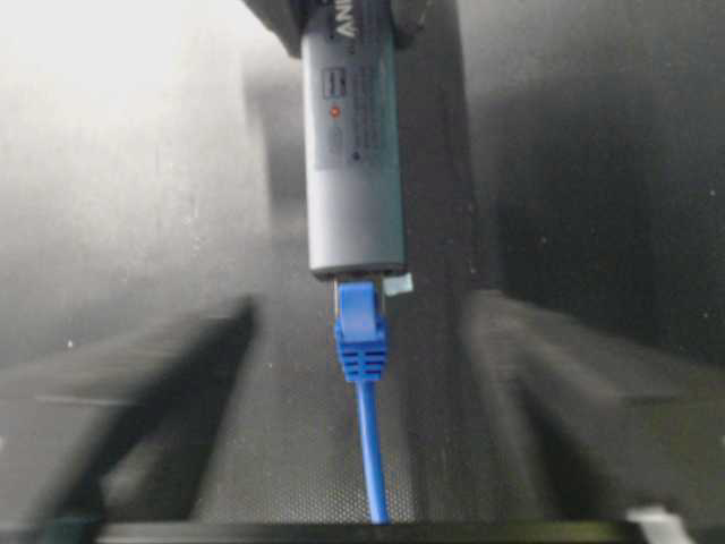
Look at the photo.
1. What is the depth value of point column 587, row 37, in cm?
20.6cm
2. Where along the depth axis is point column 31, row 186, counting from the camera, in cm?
22.9cm
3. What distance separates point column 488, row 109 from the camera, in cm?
20.9cm
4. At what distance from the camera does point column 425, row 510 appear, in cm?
20.1cm
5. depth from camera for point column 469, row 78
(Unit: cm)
21.0cm
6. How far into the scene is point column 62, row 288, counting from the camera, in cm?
22.4cm
